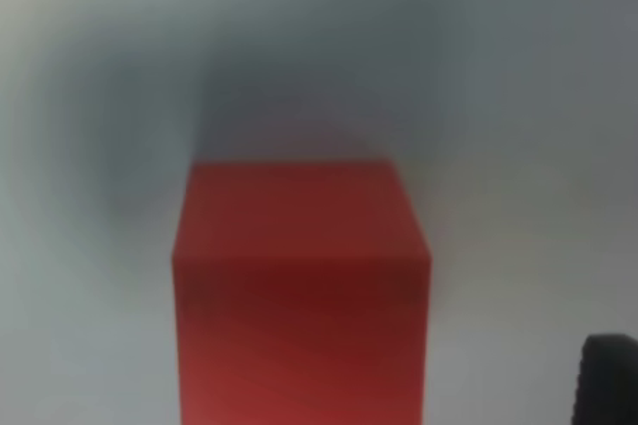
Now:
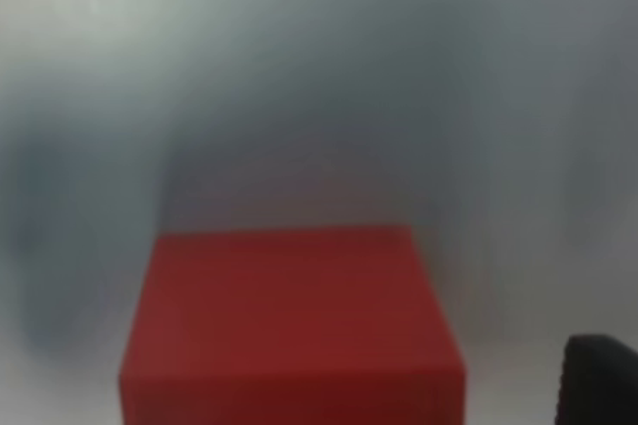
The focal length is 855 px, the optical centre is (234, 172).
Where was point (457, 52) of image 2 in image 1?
[430, 40]
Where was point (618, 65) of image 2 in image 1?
[555, 53]
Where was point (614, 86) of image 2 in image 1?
[552, 70]
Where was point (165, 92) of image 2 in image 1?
[202, 64]
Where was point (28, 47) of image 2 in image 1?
[97, 25]
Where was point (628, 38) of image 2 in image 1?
[563, 33]
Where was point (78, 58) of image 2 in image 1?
[135, 35]
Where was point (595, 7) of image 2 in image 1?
[537, 8]
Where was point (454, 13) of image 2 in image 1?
[429, 9]
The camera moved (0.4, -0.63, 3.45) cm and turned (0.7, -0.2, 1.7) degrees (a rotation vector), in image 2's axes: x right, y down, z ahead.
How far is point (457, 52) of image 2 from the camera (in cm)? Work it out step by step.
Match in image 1: (430, 40)
Lens distortion: small
Corrected for the turn = (430, 40) rotated by (-0.7, 0.2, -1.7) degrees = (429, 45)
Shift in x = 429 − 457 = -28 px
Pixels from centre = 429 − 234 = 195 px
Depth = (focal length × move right − pixels from centre × move ahead) / shift = (855 × 0.4 − 195 × 3.45) / (-28) = (342 − 672.75) / (-28) = -330.75 / (-28) = 11.8 cm
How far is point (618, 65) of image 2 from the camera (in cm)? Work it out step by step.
Match in image 1: (555, 53)
Lens distortion: small
Corrected for the turn = (555, 53) rotated by (-0.7, 0.2, -1.7) degrees = (554, 54)
Shift in x = 554 − 618 = -64 px
Pixels from centre = 554 − 234 = 320 px
Depth = (focal length × move right − pixels from centre × move ahead) / shift = (855 × 0.4 − 320 × 3.45) / (-64) = (342 − 1104) / (-64) = -762 / (-64) = 11.9 cm
